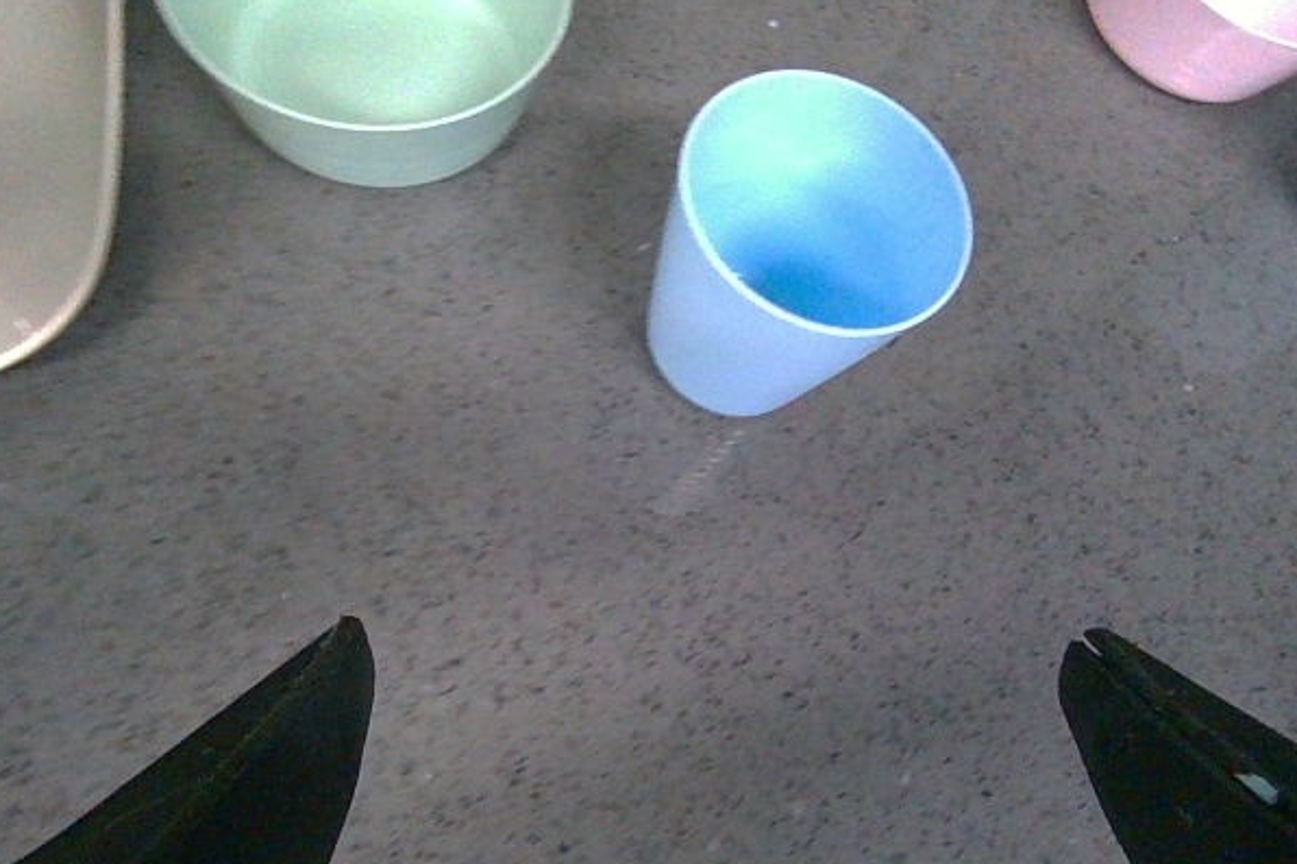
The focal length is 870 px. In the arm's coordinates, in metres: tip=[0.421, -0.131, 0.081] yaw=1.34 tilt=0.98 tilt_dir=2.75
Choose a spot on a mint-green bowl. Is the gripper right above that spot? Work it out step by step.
Mint-green bowl: pixel (379, 59)
Spot straight below the gripper: (523, 778)
Gap right in the picture ~ -0.067 m
Gap up in the picture ~ 0.227 m
Picture right, in the arm's axes = (cos(yaw), sin(yaw)) = (cos(1.34), sin(1.34)) = (0.229, 0.973)
Picture up, in the arm's axes = (-sin(yaw), cos(yaw)) = (-0.973, 0.229)
Move = gap right * picture right + gap up * picture up = -0.067 * (0.229, 0.973) + 0.227 * (-0.973, 0.229) = (-0.236, -0.013) m
Target = tip + move = (0.421, -0.131) + (-0.236, -0.013) = (0.185, -0.144) m
Distance to move = sqrt((-0.236)**2 + (-0.013)**2) = 0.236 m
Lined up (within 0.02 m)? 0.236 >= 0.02, so no
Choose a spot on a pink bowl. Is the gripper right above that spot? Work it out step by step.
Pink bowl: pixel (1215, 20)
Spot straight below the gripper: (523, 778)
Gap right in the picture ~ 0.243 m
Gap up in the picture ~ 0.282 m
Picture right, in the arm's axes = (cos(yaw), sin(yaw)) = (cos(1.34), sin(1.34)) = (0.229, 0.973)
Picture up, in the arm's axes = (-sin(yaw), cos(yaw)) = (-0.973, 0.229)
Move = gap right * picture right + gap up * picture up = 0.243 * (0.229, 0.973) + 0.282 * (-0.973, 0.229) = (-0.219, 0.301) m
Target = tip + move = (0.421, -0.131) + (-0.219, 0.301) = (0.202, 0.170) m
Distance to move = sqrt((-0.219)**2 + 0.301**2) = 0.372 m
Lined up (within 0.02 m)? 0.372 >= 0.02, so no
